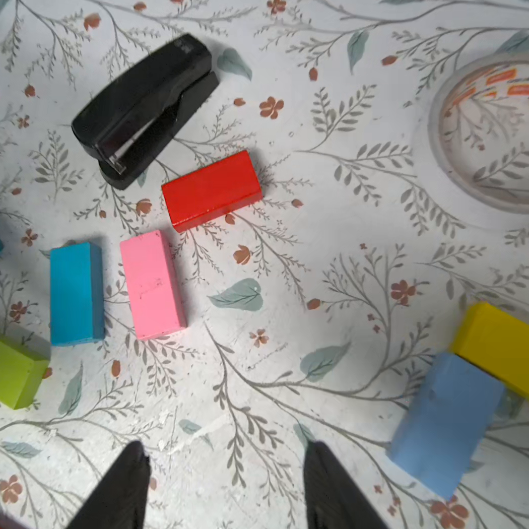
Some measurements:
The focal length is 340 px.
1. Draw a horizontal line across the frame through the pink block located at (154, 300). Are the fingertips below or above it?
below
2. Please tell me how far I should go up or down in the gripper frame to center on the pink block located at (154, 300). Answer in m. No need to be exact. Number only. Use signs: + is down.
0.02
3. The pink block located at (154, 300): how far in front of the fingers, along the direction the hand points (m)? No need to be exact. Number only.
0.11
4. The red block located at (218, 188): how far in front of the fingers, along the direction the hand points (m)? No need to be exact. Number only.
0.15
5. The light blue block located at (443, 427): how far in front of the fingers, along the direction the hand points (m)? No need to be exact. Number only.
0.06
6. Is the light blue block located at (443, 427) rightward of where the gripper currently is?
yep
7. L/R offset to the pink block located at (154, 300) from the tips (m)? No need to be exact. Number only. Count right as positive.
-0.05
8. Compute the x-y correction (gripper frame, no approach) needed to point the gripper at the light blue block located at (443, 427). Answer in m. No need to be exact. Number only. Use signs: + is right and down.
0.11, 0.05
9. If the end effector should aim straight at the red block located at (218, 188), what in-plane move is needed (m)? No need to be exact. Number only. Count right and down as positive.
-0.01, -0.03
